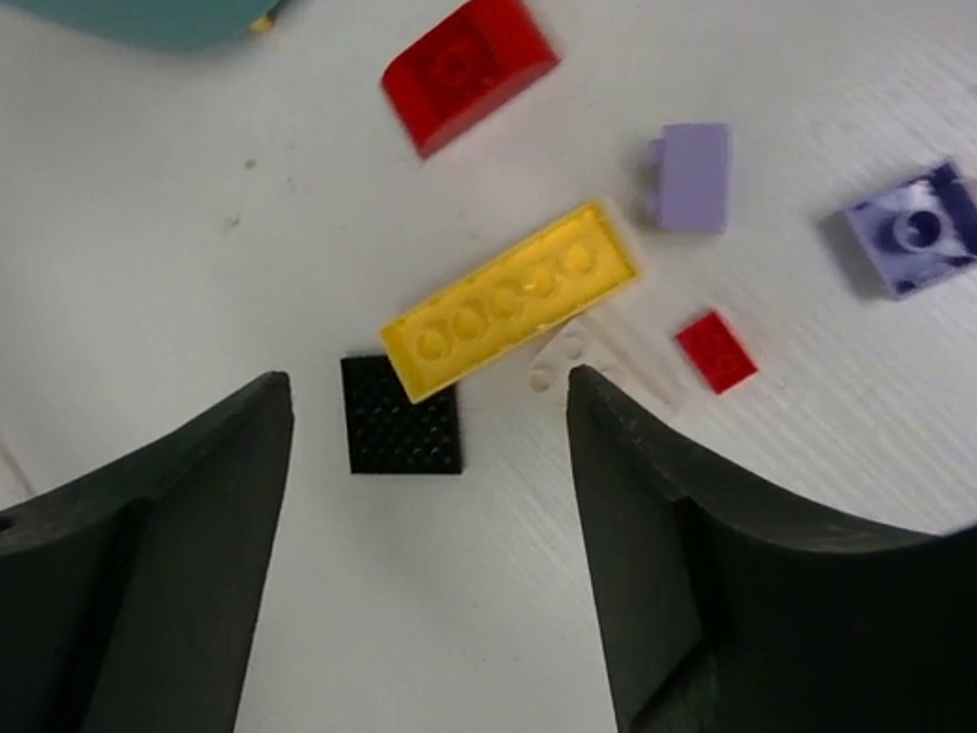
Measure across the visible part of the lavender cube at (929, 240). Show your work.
True span ≈ 3.0 cm
Edge pixels: (901, 181), (947, 277)
Apparent span = sqrt((947 - 901)^2 + (277 - 181)^2) = 106 px
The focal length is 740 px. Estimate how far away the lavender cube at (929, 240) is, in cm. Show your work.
Depth = focal length * true span / apparent span = 740 * 3.0 / 106 = 20.9 cm
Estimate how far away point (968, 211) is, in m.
0.205
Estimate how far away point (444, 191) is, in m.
0.284
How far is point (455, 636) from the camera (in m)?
0.288
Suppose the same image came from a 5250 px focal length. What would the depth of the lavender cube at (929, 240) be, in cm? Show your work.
Depth = focal length * true span / apparent span = 5250 * 3.0 / 106 = 148.6 cm
